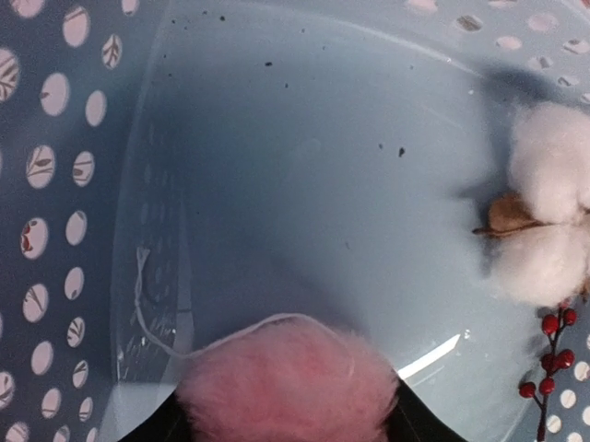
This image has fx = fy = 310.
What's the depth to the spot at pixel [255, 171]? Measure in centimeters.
About 8.8cm

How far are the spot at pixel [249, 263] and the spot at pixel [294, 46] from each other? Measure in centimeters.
About 6.6cm

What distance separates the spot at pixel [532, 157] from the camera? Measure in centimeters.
About 7.1cm

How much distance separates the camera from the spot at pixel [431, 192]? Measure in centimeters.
About 9.1cm

